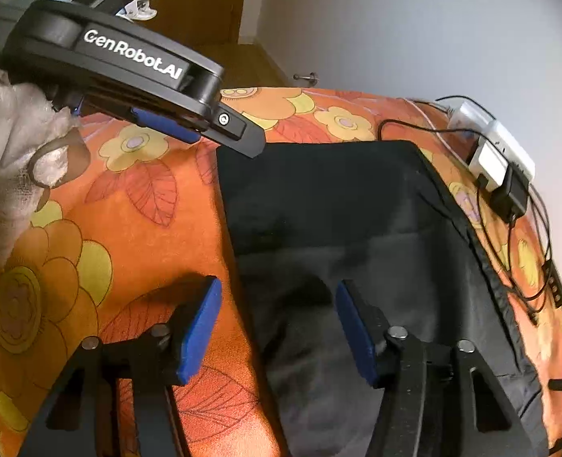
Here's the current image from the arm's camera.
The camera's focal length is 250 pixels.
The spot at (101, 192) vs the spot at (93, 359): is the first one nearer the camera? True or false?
false
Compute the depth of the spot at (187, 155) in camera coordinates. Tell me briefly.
16.9 centimeters.
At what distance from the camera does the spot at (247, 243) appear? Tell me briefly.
13.4 centimeters from the camera.
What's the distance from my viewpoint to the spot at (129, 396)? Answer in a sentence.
It's roughly 8.2 centimeters from the lens.
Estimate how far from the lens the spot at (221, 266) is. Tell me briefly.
Around 12.9 centimeters.
